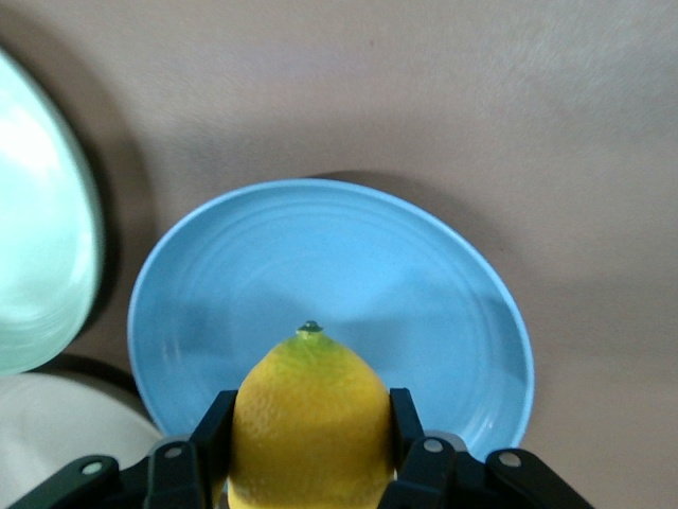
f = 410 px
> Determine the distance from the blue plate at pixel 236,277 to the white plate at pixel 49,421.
About 7.0in apart.
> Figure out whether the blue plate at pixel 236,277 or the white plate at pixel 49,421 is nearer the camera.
The nearer one is the blue plate.
